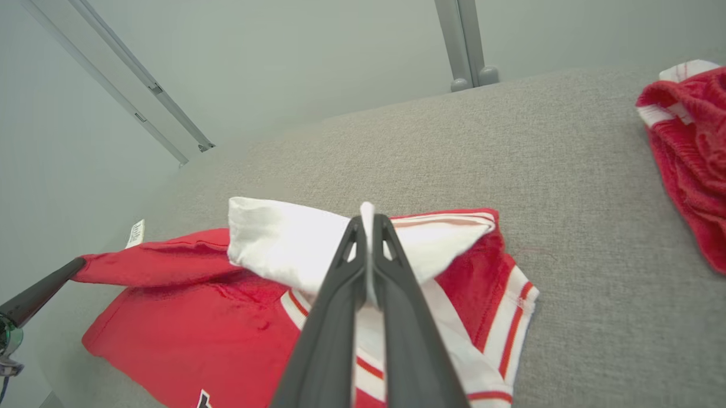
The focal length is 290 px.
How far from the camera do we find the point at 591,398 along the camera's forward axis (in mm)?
123

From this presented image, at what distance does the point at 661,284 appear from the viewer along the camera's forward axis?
13.7 cm

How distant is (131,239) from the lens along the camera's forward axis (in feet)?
1.639

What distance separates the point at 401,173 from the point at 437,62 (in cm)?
45.5

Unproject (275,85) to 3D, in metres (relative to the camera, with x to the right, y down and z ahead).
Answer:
(-0.246, -0.334, 0.801)

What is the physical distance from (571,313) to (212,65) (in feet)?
3.218

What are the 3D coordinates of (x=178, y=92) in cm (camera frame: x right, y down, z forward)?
(-62.3, -37.9, 95.0)

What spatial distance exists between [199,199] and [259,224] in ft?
1.234

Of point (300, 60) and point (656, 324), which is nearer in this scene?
point (656, 324)

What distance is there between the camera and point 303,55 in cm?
70.5

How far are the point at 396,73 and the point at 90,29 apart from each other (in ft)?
3.060

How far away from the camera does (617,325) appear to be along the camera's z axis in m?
0.135

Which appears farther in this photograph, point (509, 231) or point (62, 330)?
point (62, 330)

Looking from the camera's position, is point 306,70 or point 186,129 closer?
point 306,70

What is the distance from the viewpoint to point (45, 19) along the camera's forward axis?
714mm

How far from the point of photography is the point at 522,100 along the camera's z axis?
28.5cm

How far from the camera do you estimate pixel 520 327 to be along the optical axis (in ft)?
0.487

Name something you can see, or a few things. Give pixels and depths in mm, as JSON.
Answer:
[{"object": "grey post", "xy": [466, 37], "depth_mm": 569}, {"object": "pale wall", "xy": [277, 48], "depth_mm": 716}]
